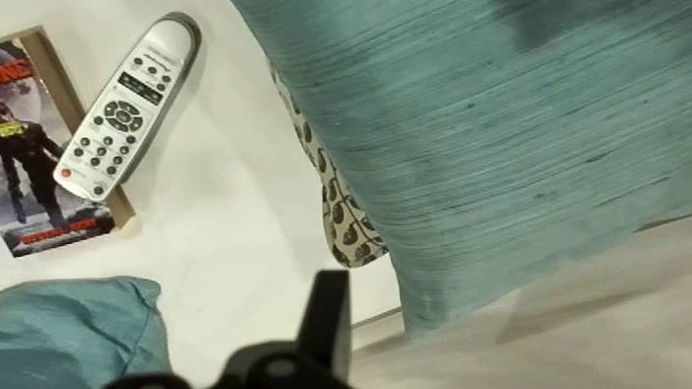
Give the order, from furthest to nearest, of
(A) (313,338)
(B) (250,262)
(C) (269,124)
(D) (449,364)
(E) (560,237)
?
(B) (250,262) > (C) (269,124) > (D) (449,364) > (E) (560,237) > (A) (313,338)

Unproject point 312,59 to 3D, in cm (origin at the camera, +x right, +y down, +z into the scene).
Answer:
(-1.5, -6.0, 33.1)

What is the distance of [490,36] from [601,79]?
0.051 meters

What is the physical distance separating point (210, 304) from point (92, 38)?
0.833 ft

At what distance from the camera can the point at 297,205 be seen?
636 mm

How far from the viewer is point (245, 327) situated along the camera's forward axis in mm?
692

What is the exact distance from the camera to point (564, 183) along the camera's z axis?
0.327 meters

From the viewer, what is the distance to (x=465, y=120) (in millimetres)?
319

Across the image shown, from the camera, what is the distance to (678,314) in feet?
1.651

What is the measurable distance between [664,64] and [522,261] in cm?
11.6

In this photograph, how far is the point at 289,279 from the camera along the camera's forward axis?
26.20 inches

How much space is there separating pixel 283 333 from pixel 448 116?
1.370 feet

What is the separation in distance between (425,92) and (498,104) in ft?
0.104

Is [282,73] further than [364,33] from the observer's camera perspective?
Yes

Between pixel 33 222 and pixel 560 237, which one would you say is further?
pixel 33 222

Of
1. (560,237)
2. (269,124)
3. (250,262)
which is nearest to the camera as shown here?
(560,237)

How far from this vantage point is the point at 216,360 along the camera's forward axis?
712 millimetres

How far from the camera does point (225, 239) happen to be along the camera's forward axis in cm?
65.8

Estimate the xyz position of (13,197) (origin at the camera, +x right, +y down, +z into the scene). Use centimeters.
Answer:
(-28.0, 0.4, 64.1)

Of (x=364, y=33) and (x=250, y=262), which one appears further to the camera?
(x=250, y=262)

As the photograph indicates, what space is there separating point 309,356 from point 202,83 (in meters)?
0.510

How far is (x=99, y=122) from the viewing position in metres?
0.596

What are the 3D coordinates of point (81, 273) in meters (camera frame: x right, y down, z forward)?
(-0.245, 0.075, 0.695)
